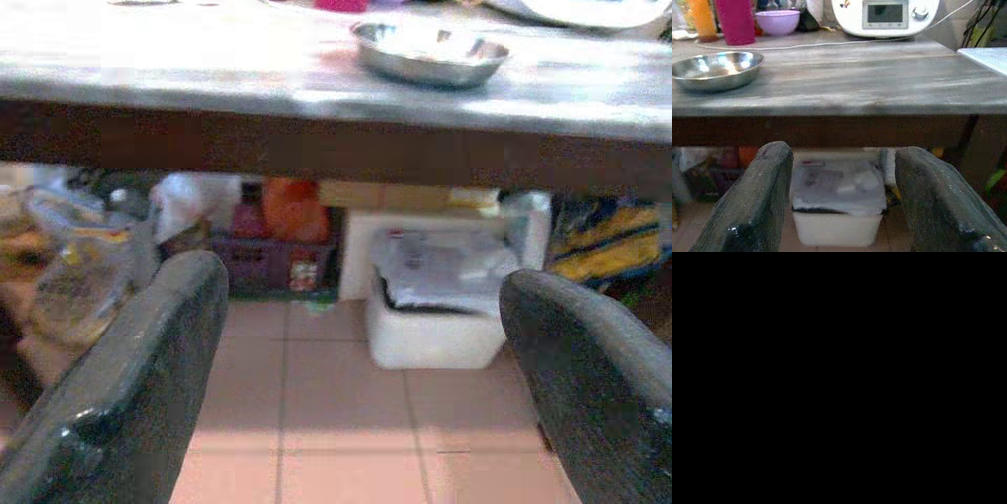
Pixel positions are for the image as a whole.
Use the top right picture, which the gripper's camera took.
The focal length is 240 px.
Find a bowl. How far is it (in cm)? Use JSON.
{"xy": [714, 68], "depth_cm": 43.0}
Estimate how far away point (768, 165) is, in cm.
7.8
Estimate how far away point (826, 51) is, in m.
0.56
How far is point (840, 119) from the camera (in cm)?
33.7
